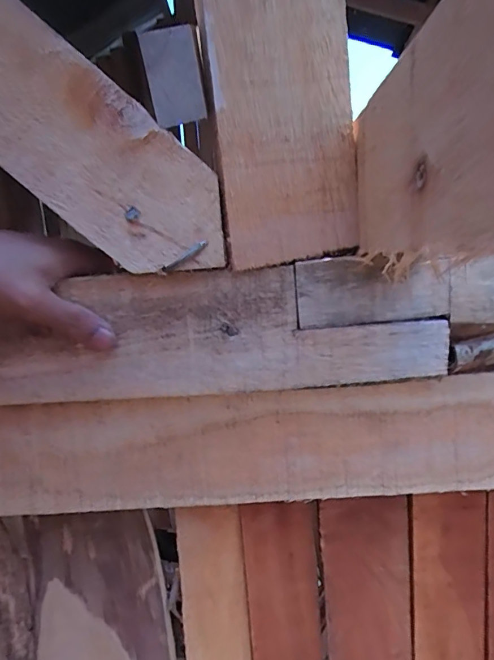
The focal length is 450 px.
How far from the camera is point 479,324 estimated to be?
30.1 centimetres

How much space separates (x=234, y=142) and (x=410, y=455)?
0.250 m

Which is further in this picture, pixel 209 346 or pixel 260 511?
pixel 260 511

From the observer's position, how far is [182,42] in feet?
0.871

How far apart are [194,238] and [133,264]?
43 mm

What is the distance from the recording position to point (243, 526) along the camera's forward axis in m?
0.369

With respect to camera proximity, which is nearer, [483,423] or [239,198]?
[239,198]

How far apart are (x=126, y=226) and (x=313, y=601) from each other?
0.329 meters

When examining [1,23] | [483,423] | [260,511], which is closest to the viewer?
[1,23]

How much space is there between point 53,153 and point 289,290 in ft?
0.563

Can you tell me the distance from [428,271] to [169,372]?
0.184 m

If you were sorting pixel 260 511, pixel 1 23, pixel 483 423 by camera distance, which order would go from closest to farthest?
pixel 1 23 → pixel 483 423 → pixel 260 511

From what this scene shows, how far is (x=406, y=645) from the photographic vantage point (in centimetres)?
37.2

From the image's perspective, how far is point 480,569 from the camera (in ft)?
1.193

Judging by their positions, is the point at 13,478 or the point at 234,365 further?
the point at 13,478

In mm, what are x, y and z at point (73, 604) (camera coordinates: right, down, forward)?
(-145, 229, 377)

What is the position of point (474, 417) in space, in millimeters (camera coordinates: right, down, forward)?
(165, 63, 329)

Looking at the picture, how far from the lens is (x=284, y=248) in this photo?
28.9 centimetres

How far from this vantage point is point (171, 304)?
0.988 feet

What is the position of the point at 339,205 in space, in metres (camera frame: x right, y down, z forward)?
(0.060, -0.080, 0.292)

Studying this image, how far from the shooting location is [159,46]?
0.864 ft

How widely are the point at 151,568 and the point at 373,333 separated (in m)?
0.270

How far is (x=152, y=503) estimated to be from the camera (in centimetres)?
34.2
